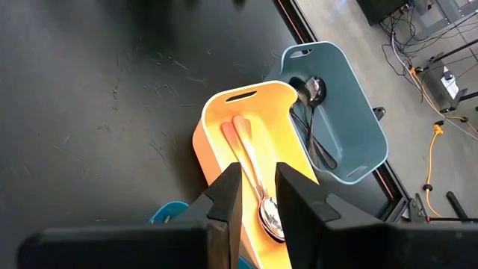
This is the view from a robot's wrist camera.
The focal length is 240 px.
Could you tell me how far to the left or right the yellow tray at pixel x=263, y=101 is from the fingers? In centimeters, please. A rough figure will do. Right: 2 cm.
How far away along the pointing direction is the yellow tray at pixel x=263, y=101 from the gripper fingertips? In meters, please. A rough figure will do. Around 0.23 m.
